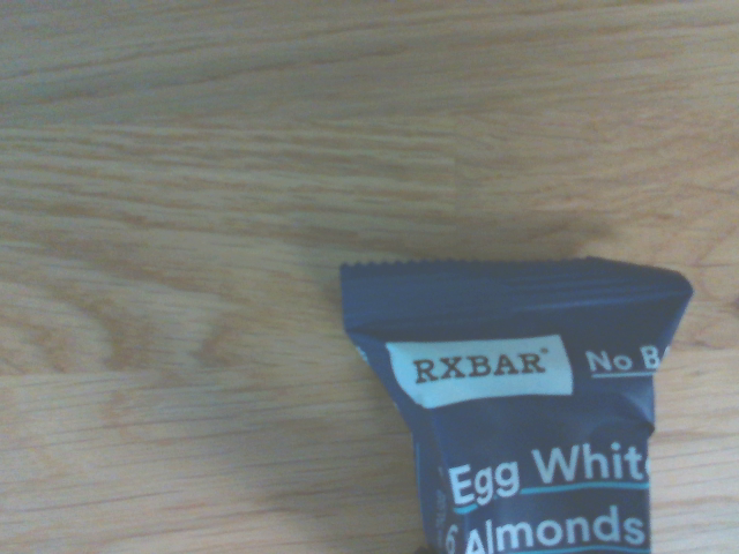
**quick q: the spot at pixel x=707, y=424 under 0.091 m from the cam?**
no

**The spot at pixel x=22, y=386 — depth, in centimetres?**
14.9 cm

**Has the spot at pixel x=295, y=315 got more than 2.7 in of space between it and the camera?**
yes

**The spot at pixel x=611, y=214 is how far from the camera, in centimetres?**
15.2 cm

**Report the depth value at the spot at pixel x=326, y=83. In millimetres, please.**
149 mm

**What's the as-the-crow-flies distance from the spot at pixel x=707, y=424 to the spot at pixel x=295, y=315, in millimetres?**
92 mm

